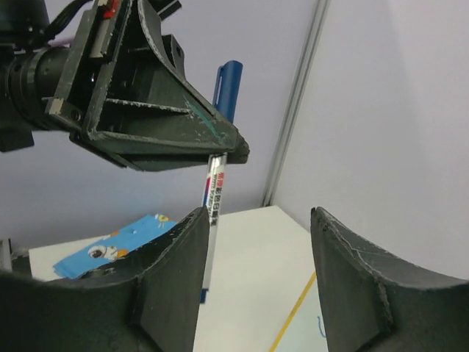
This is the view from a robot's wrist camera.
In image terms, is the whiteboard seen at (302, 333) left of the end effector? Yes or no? No
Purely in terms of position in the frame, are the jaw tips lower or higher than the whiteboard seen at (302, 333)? Higher
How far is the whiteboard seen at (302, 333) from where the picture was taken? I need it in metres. 0.454 m
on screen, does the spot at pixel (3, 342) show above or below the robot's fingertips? Below
